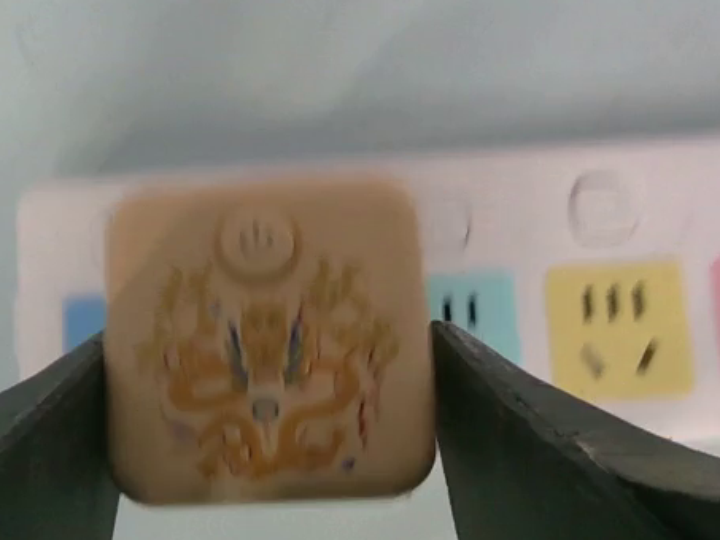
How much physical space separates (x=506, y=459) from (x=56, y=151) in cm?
17.4

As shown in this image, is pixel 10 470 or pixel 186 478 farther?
pixel 186 478

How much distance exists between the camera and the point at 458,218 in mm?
182

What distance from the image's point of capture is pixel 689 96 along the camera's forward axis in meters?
0.220

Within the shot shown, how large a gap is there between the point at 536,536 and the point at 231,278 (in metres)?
0.061

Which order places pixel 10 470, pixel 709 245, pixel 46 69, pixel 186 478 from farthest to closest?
pixel 46 69, pixel 709 245, pixel 186 478, pixel 10 470

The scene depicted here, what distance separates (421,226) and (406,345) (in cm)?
6.8

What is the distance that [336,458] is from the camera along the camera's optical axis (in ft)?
0.374

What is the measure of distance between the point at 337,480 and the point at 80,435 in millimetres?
42

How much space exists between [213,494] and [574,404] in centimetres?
5.9

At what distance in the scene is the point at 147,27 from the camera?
21.6cm

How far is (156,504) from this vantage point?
0.112 m

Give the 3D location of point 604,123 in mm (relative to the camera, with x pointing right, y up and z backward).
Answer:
(74, 45, -218)

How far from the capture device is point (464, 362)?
12.4 centimetres

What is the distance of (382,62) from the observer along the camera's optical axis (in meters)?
0.218

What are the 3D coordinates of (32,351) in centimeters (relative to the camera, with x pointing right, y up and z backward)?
(-8.7, -2.2, -17.4)

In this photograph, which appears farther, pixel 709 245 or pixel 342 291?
pixel 709 245

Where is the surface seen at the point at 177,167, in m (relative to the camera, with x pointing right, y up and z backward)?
(-0.058, 0.032, -0.211)

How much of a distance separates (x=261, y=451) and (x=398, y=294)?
3.5 centimetres

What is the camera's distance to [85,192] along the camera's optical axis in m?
0.182

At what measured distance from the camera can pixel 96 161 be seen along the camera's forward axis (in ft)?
0.692

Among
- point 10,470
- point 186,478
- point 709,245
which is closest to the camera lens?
point 10,470

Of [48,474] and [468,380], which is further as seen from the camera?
[468,380]
